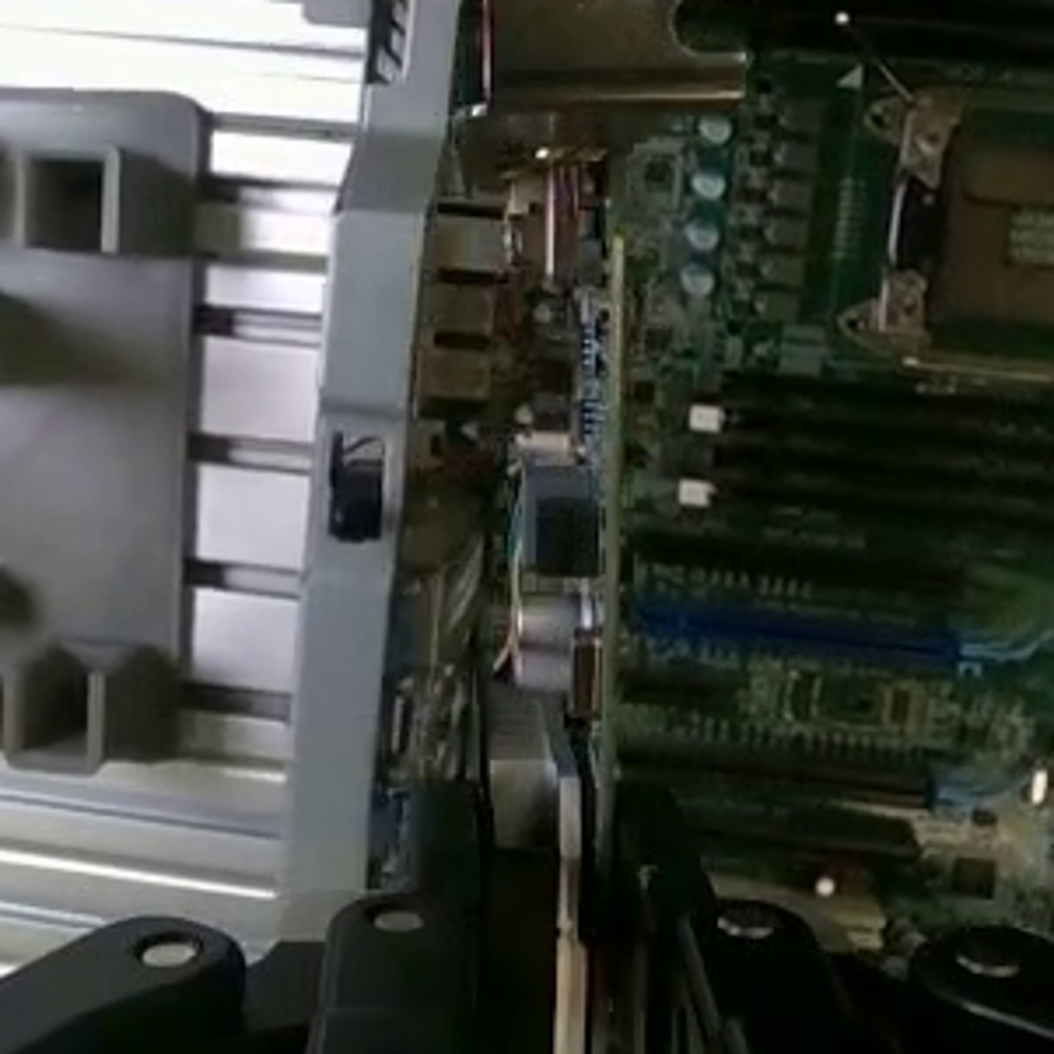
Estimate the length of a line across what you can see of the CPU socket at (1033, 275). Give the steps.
True span ≈ 7.5 cm
Edge pixels: (1027, 374), (1046, 94)
Span in the image = √((1046 − 1027)² + (374 − 94)²) = 281 px
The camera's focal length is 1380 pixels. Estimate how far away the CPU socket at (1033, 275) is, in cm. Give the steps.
Depth = focal length × true span / span in the image = 1380 × 7.5 / 281 = 36.8 cm
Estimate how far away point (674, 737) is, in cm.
39.9
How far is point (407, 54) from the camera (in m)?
0.26
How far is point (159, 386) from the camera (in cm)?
42.4
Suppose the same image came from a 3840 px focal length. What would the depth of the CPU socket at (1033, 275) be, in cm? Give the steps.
Depth = focal length × true span / span in the image = 3840 × 7.5 / 281 = 102.5 cm
